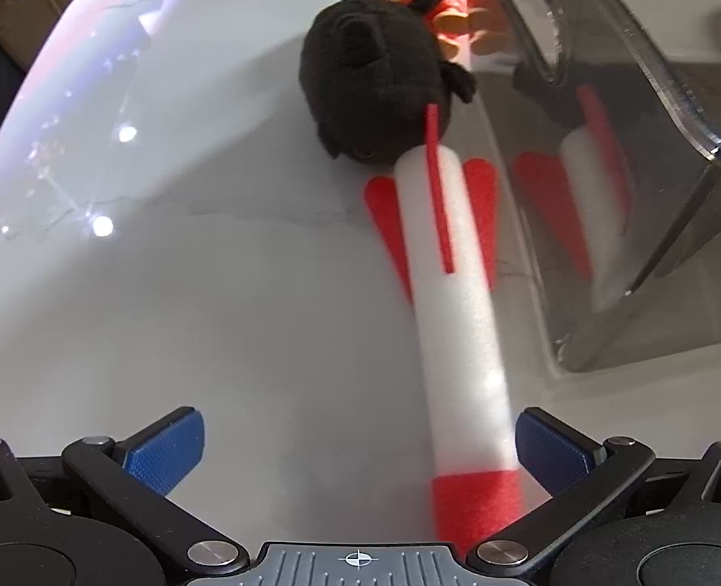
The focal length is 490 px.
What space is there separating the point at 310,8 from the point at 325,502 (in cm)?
32.9

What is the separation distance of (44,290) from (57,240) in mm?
36

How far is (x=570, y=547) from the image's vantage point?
0.061 metres

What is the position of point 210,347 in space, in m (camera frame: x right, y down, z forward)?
(-0.070, 0.026, 0.227)

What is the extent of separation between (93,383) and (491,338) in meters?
0.196

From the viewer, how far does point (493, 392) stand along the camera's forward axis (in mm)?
178

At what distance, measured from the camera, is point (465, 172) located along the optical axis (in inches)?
9.03

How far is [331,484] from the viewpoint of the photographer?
0.638ft

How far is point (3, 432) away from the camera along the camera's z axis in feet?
0.740

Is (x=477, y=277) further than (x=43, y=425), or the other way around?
(x=43, y=425)

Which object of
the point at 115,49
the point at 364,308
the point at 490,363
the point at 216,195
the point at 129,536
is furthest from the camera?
the point at 115,49

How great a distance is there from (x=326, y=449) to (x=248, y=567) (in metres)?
0.143

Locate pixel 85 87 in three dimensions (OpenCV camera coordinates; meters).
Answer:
(-0.230, -0.171, 0.344)

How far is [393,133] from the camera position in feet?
0.668

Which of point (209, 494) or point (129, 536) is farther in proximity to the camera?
point (209, 494)

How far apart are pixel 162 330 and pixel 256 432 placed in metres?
0.073

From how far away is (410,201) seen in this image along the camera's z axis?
0.659ft

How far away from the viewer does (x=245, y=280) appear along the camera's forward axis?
239mm

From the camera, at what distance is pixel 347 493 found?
19.2 centimetres

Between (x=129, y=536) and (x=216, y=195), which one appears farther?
(x=216, y=195)

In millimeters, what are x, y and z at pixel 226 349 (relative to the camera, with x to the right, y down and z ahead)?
(-62, 26, 226)

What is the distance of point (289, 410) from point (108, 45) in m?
0.370

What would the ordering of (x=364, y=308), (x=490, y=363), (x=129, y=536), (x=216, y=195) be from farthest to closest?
(x=216, y=195) → (x=364, y=308) → (x=490, y=363) → (x=129, y=536)
